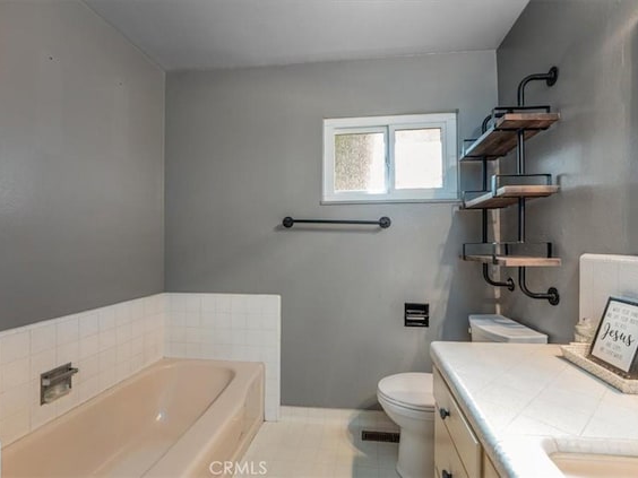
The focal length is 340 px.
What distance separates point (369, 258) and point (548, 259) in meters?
0.98

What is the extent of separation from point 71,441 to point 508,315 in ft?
7.41

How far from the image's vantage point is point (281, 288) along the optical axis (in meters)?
2.20

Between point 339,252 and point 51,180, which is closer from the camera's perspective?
point 51,180

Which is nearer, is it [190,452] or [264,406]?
[190,452]

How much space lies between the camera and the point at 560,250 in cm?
140

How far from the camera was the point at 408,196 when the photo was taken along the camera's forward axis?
211cm

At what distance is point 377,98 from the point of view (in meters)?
2.14

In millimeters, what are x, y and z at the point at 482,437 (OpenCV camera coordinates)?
(348, 423, 710)

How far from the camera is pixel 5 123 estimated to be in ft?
4.27

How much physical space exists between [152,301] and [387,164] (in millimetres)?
1758

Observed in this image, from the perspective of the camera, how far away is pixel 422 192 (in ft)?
6.88

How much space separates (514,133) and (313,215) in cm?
118

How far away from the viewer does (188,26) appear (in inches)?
72.7

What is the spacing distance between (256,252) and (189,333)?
730 millimetres

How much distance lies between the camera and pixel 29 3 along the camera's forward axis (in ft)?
4.57

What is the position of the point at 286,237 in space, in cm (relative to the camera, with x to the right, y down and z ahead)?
(-21, -1, 219)

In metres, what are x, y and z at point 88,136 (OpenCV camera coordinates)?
(-1.15, -0.52, 1.69)

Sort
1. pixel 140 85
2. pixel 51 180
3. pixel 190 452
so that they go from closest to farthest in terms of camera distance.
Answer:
pixel 190 452 < pixel 51 180 < pixel 140 85

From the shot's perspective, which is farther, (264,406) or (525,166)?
(264,406)

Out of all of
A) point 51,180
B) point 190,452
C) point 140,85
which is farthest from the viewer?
point 140,85

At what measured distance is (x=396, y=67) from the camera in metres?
2.11

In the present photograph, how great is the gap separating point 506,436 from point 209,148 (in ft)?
7.24
